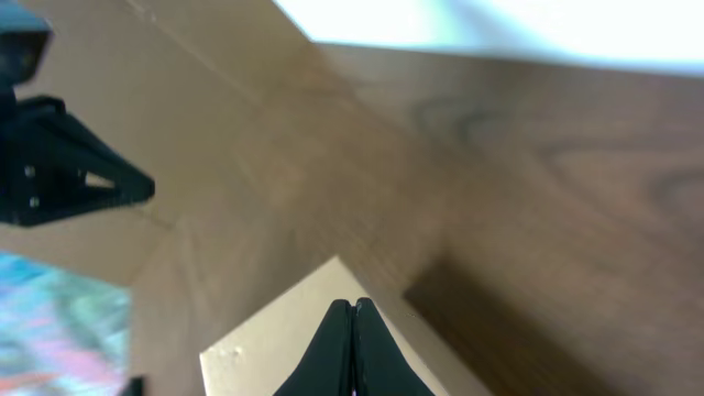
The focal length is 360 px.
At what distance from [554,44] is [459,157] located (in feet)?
0.490

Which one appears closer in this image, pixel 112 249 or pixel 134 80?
pixel 134 80

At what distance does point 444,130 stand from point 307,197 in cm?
24.0

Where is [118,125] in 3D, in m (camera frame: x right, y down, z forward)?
(-0.503, -0.154, 0.772)

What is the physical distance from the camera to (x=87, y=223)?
2.697 feet

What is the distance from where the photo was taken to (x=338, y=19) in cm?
67.5

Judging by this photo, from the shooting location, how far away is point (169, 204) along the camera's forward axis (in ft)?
2.934

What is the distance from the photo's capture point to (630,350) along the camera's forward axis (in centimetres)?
23.1

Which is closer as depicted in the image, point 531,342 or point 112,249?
point 531,342

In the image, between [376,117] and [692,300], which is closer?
[692,300]

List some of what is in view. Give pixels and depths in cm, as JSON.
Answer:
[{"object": "box", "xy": [270, 347], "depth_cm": 27.8}]

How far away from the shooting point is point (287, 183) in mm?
632

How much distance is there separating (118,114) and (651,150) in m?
0.893

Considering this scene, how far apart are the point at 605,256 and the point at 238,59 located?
2.695 ft

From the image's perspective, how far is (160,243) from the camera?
0.917 meters

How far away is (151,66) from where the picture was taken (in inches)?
29.87

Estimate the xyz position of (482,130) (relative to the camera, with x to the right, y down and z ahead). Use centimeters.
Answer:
(15.1, -7.4, 40.1)

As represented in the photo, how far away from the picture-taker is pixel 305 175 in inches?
23.81
